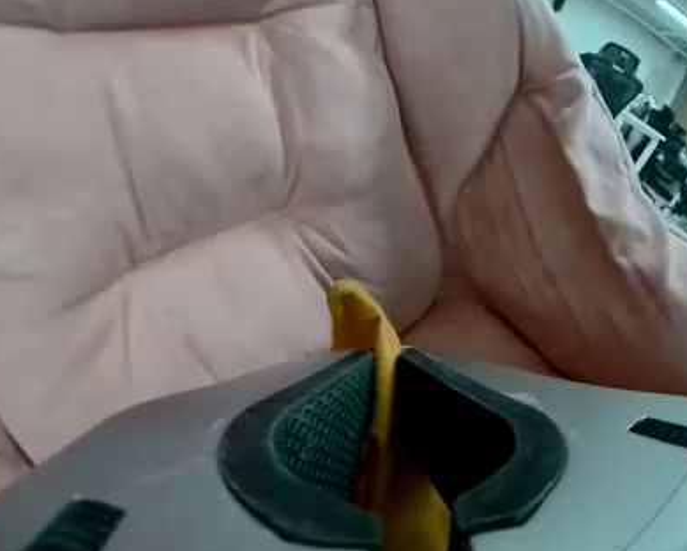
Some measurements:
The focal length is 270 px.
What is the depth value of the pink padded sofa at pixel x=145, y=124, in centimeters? 12.2 centimetres
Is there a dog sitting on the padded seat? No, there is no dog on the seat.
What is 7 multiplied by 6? 7 multiplied by 6 is 42.
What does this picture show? A gripper with dark jaws holds a piece of yellow material in front of a pink padded seat, with office-style furniture in the background.
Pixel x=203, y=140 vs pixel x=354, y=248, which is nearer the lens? pixel x=203, y=140
